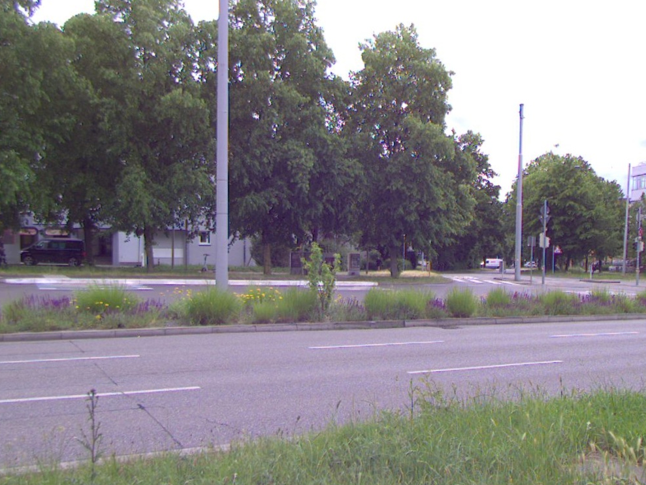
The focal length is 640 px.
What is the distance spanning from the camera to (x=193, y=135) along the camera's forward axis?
32351 millimetres

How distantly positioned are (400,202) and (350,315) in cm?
2042

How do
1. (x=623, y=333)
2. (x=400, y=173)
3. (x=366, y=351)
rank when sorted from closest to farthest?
(x=366, y=351), (x=623, y=333), (x=400, y=173)

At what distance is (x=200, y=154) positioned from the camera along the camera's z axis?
3301cm

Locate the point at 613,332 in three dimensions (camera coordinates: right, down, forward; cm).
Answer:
(649, 193, 1399)

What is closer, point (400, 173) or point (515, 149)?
point (400, 173)

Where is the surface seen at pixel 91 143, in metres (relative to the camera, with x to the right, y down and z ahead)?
(-11.24, -4.62, 32.13)

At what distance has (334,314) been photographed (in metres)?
15.9

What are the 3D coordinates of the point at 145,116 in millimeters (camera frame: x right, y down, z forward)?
(-9085, -6218, 33817)

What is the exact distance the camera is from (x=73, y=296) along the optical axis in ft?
46.2

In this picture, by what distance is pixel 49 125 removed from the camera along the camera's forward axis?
30472 millimetres

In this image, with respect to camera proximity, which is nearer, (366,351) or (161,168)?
(366,351)

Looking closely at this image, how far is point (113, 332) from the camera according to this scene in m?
13.0

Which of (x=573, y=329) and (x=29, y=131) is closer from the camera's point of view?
(x=573, y=329)

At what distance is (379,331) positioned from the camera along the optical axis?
13542 millimetres

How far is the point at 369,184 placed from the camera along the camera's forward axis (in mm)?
36760

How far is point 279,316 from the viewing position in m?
15.2

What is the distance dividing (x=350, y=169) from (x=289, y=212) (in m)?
3.92

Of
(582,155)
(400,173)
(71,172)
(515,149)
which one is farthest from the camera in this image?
(582,155)

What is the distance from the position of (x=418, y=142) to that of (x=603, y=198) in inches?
1380

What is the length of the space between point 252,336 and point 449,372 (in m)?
4.89

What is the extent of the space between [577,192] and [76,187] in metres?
49.4

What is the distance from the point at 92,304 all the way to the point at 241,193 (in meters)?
19.6
